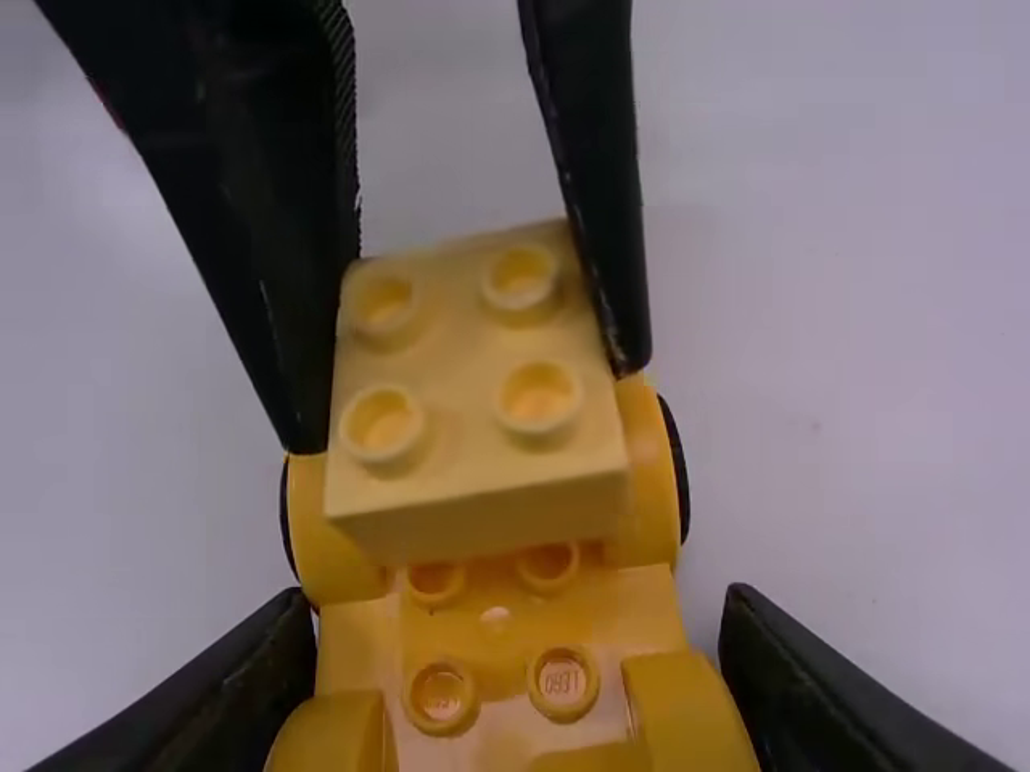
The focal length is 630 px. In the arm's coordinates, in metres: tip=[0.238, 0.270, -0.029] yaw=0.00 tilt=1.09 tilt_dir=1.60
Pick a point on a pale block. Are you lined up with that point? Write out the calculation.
Pale block: at (469, 362)
Where the gripper would land, going straight down: (521, 624)
Error right in the image ≈ -0.004 m
Error up in the image ≈ 0.020 m
Image right, in the arm's axes = (cos(yaw), sin(yaw)) = (cos(0.00), sin(0.00)) = (1.000, 0.000)
Image up, in the arm's axes = (-sin(yaw), cos(yaw)) = (0.000, 1.000)
Move = error right · image right + error up · image up = -0.004 · (1.000, 0.000) + 0.020 · (0.000, 1.000) = (-0.004, 0.020) m
New position = tip + move = (0.238, 0.270) + (-0.004, 0.020) = (0.234, 0.290) m
Distance to move = √((-0.004)² + 0.020²) = 0.02040 m
Lined up (within 0.02 m)? 0.02040 ≥ 0.02, so no
